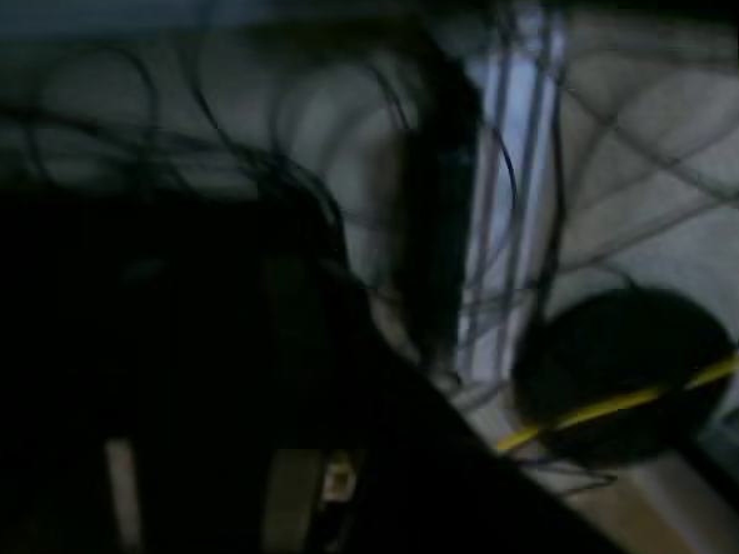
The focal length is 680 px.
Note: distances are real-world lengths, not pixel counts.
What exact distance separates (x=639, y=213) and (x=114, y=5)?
1.715 feet

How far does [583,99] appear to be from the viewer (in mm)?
676

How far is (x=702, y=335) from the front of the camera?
75.6 centimetres

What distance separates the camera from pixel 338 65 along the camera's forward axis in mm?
619

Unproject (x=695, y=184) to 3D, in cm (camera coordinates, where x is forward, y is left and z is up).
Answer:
(72.3, -29.8, 8.3)

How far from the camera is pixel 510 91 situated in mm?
631

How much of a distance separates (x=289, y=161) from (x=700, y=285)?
0.435 metres

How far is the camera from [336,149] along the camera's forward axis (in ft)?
2.128

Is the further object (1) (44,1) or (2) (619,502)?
(2) (619,502)

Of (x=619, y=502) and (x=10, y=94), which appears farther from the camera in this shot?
(x=619, y=502)

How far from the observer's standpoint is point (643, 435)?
2.487 feet

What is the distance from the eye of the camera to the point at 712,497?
712 millimetres

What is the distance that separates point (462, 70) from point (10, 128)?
412 millimetres

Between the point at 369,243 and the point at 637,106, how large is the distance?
0.264 metres

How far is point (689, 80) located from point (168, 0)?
0.461 m

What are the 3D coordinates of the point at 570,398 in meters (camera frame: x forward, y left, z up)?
(0.741, -0.200, -0.127)

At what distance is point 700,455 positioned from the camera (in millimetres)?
697

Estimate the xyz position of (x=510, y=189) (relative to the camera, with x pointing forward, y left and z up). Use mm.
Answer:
(668, -122, 77)

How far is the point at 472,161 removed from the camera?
64.3 cm

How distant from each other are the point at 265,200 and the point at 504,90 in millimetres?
227
